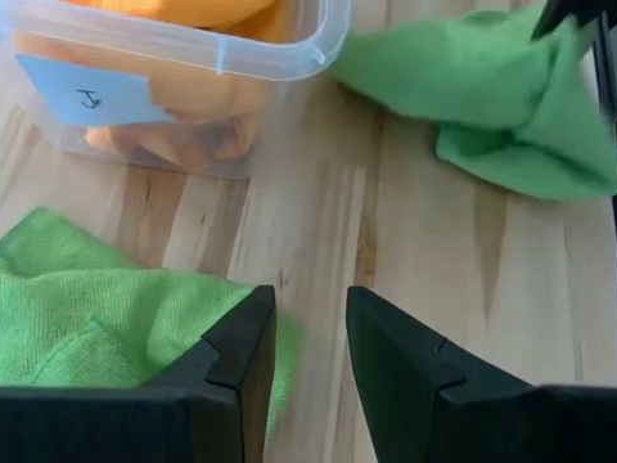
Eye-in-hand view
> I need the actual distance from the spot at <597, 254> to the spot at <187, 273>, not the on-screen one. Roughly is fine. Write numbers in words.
thirty-three centimetres
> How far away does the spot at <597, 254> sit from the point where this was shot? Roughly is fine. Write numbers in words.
thirty-six centimetres
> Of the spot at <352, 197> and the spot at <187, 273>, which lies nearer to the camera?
the spot at <187, 273>
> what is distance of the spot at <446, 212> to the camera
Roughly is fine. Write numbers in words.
thirty-four centimetres
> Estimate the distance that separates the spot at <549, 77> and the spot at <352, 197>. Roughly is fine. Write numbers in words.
seventeen centimetres
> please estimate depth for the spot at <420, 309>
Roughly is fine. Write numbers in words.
thirty-one centimetres
